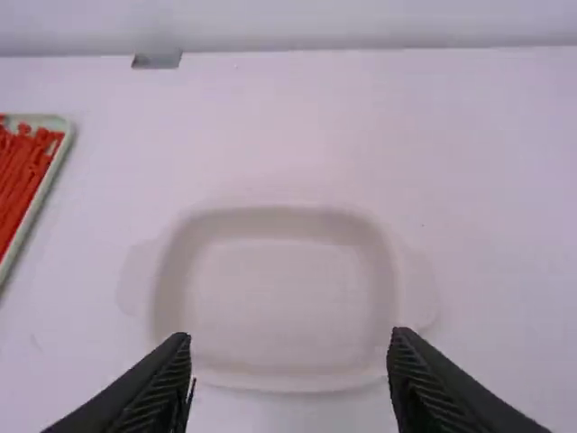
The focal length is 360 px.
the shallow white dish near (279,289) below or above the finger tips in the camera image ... above
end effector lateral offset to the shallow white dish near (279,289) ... left 1.1cm
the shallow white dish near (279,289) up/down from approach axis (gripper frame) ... down 11.1cm
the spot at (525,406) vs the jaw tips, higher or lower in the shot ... lower
